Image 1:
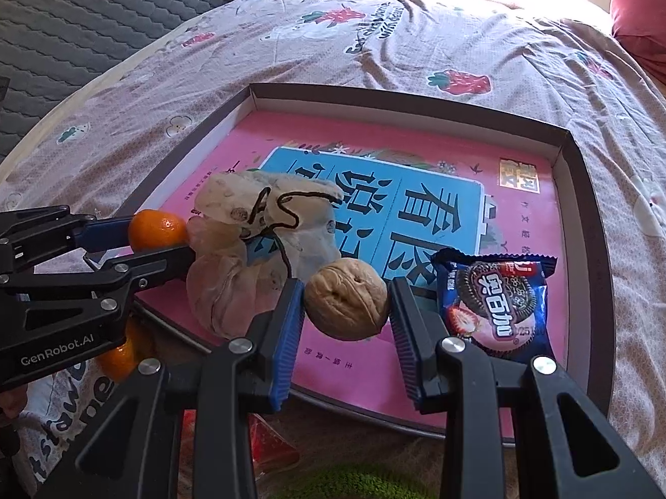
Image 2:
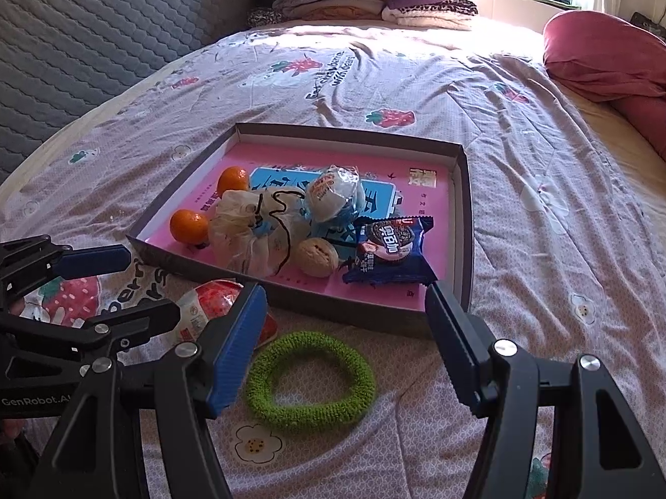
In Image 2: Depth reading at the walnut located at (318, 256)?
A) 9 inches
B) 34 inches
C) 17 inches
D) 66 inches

A

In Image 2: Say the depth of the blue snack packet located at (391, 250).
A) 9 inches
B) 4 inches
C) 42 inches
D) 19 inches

A

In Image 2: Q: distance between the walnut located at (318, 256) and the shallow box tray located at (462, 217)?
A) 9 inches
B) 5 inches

B

